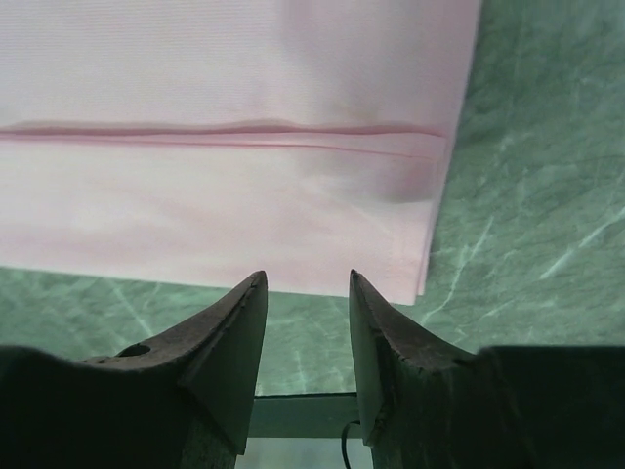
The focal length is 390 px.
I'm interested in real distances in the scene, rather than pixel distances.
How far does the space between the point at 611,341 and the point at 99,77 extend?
0.318 m

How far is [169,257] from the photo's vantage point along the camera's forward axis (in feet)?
0.779

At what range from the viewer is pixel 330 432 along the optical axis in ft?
1.467

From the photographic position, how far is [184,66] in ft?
0.476

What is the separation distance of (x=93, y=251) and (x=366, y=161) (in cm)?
18.8

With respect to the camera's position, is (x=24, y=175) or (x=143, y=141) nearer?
(x=143, y=141)

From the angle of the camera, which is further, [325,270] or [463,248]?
[325,270]

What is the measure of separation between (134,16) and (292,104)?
0.205 feet

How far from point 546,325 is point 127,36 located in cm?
26.9

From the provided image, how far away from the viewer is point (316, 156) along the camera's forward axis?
6.59 inches

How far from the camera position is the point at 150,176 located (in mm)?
189

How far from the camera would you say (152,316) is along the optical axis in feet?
0.980

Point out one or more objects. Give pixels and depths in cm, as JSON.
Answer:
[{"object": "hem", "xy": [293, 140], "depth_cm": 16.3}]

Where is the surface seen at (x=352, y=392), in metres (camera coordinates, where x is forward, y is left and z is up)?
(0.359, -0.030, -0.150)

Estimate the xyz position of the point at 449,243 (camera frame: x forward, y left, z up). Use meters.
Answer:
(0.196, -0.066, -0.006)

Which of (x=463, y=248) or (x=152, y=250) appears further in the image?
(x=152, y=250)

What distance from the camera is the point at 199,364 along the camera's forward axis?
0.225 ft

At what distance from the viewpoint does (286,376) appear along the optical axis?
35.2 cm
